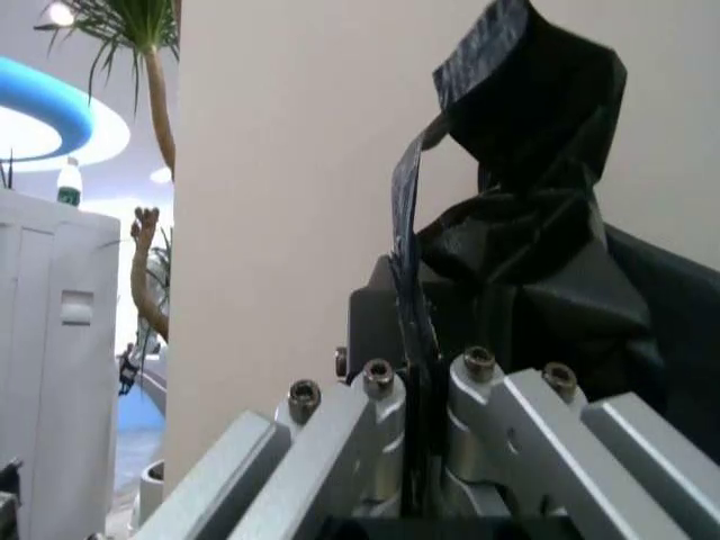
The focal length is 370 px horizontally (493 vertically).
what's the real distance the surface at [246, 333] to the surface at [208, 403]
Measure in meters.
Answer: From the surface at [246, 333] to the surface at [208, 403] it is 0.113 m.
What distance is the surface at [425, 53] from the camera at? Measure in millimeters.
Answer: Measured from the camera, the surface at [425, 53] is 378 mm away.
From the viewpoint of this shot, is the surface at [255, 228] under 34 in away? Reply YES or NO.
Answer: YES.
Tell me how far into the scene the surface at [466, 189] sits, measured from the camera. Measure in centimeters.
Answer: The z-distance from the camera to the surface at [466, 189] is 34.1 cm.
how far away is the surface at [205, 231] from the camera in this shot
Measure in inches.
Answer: From the lens, the surface at [205, 231] is about 22.8 in away.
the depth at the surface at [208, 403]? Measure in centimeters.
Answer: The distance from the camera to the surface at [208, 403] is 53.8 cm.
